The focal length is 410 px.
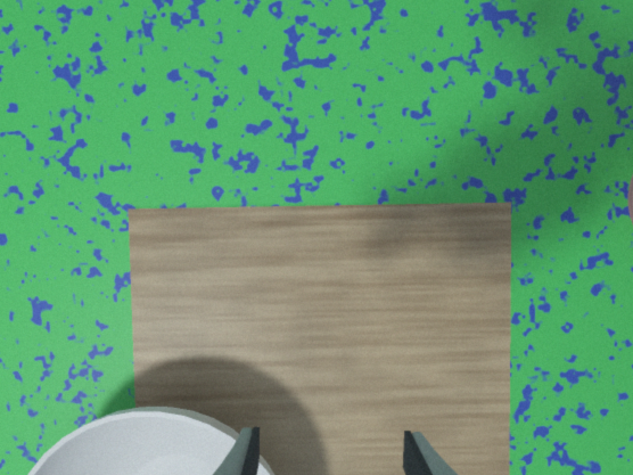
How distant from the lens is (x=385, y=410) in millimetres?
278

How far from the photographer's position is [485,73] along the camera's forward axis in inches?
10.89

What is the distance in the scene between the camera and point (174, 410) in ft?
0.77

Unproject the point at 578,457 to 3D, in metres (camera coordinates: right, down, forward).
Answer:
(0.179, 0.151, 0.280)

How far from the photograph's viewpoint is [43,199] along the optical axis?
27.6 centimetres

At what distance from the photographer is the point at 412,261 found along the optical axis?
27.6 cm

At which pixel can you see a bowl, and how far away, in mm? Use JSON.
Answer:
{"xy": [136, 472], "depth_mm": 273}

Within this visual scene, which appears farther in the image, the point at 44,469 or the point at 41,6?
the point at 41,6

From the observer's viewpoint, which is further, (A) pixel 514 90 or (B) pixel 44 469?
(A) pixel 514 90

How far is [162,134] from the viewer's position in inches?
10.87

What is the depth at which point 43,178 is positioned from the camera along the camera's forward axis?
27.6 cm

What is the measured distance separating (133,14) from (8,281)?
0.656 feet

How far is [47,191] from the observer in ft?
0.91

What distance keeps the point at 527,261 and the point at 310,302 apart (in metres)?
0.15

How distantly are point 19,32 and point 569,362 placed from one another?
430 millimetres

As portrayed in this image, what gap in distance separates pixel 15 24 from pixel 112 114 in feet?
0.29

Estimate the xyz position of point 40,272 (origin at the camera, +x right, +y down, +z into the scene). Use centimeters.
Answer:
(-18.9, 2.4, 27.7)
